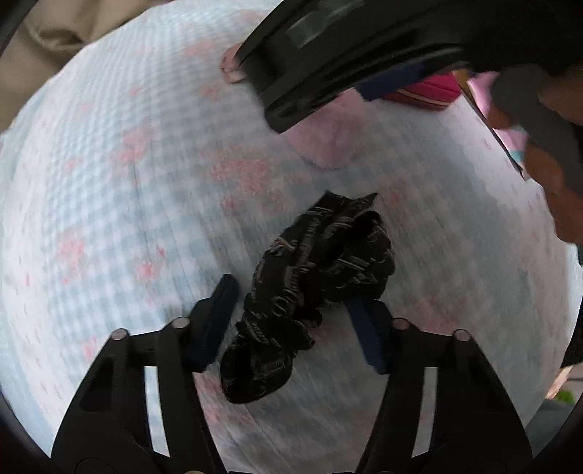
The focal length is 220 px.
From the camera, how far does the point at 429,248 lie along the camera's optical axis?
127mm

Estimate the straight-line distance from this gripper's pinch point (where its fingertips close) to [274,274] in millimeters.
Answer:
41

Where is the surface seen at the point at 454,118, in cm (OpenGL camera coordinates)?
(17.0, 11.2, -16.8)

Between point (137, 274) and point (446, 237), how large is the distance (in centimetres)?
20.6

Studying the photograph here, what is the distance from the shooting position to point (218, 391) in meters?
0.10

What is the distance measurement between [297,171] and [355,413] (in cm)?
15.4

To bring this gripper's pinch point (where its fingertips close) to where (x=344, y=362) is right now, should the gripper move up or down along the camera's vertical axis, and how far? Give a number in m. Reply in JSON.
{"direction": "down", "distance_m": 0.040}

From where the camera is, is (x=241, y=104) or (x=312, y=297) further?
(x=241, y=104)

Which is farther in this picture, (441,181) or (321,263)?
(441,181)

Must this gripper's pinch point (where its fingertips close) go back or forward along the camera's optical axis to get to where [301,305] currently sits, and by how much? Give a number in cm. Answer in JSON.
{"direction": "back", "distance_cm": 3.8}

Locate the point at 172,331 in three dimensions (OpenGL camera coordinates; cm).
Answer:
(-4.4, -3.9, -6.8)

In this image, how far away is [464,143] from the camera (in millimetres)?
159

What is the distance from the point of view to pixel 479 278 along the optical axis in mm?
121

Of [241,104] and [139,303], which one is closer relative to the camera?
[139,303]

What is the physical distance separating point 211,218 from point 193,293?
4.5 cm

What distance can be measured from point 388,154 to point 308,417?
0.18 m

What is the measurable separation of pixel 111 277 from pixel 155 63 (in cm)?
22.9

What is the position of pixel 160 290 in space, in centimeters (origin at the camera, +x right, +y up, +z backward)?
(-7.6, -3.7, -11.2)

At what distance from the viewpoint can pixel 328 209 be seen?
0.11 meters

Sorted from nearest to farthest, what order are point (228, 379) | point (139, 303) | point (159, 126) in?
1. point (228, 379)
2. point (139, 303)
3. point (159, 126)

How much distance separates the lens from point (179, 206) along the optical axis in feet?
0.42

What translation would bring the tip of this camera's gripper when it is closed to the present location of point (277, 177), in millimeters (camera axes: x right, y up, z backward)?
(-8, 64, -5)

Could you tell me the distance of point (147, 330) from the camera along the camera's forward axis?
10.4cm

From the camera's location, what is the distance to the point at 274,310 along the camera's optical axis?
87mm

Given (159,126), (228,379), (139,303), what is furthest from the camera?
(159,126)

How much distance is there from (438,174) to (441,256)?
65 mm

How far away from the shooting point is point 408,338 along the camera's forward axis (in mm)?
63
